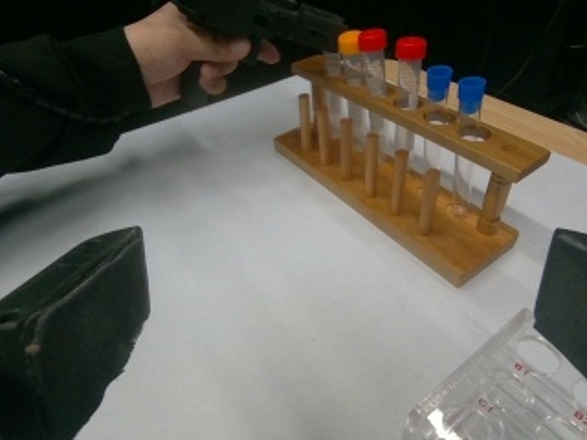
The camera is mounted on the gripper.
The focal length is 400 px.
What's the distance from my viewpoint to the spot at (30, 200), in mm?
398 millimetres
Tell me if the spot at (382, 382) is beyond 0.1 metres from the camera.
yes
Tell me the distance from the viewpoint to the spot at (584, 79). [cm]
135.6 centimetres
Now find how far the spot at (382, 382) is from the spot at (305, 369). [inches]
1.8 inches
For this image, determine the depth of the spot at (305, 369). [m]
0.244 metres
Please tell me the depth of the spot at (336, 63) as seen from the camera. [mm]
351 millimetres
